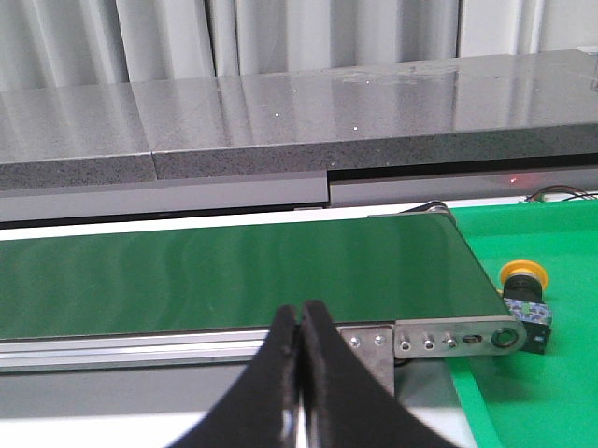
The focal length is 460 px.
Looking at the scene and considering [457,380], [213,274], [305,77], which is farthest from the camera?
[305,77]

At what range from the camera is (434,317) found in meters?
0.296

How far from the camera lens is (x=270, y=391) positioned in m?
0.075

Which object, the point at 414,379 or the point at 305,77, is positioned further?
the point at 305,77

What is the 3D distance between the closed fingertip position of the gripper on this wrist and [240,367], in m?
0.267

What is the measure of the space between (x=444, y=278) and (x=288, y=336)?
0.265m

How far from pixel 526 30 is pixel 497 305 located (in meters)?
1.033

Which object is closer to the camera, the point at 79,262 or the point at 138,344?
the point at 138,344

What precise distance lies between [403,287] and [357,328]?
53 millimetres

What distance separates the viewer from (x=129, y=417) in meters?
0.334

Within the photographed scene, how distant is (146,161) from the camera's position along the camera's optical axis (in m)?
0.592

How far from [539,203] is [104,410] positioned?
0.471 meters

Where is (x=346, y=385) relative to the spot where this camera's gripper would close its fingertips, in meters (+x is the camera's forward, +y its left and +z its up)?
(-0.040, -0.005, 0.003)

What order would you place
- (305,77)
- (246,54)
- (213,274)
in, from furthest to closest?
(246,54) → (305,77) → (213,274)

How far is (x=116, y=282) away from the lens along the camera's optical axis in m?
0.365

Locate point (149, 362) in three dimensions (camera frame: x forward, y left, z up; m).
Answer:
(0.315, 0.100, -0.102)

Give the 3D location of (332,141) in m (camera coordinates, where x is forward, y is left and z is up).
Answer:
(0.578, -0.045, 0.090)

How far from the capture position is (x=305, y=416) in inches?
3.81

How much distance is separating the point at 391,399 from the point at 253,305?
0.258m

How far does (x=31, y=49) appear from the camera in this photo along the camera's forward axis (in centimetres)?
121.7

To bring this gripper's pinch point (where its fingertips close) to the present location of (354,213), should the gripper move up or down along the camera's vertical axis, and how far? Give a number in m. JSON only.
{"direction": "up", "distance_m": 0.032}

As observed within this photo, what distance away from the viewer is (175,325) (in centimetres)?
31.1

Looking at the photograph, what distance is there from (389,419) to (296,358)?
0.081 feet

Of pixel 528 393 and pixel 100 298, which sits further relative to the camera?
pixel 100 298

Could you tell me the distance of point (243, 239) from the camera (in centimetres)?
41.2

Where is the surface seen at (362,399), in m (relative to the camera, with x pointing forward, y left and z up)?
(0.072, -0.010, -0.029)

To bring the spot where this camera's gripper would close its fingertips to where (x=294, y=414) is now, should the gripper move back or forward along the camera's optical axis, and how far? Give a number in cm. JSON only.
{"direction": "back", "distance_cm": 4.5}
